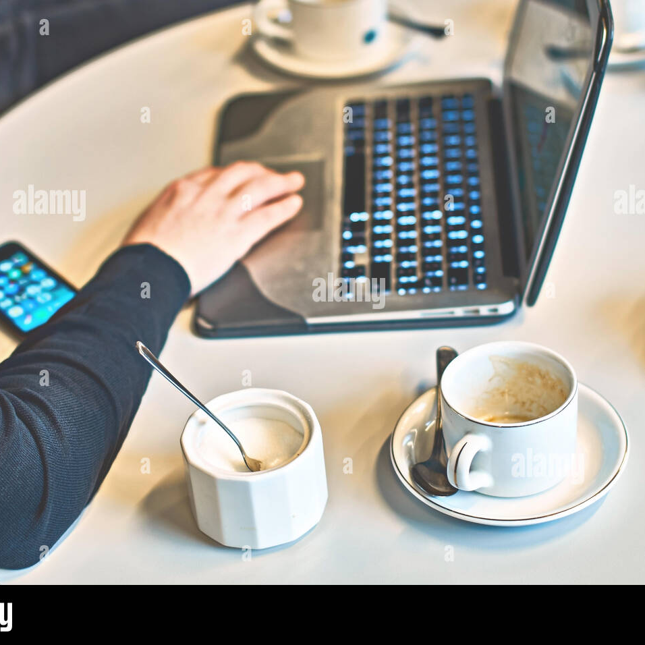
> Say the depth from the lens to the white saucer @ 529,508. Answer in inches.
33.4
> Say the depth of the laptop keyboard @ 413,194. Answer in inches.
44.1
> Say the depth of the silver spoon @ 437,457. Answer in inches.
34.6
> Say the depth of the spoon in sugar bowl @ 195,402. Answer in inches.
33.1
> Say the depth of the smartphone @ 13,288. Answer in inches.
41.5
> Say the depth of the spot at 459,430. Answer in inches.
32.8
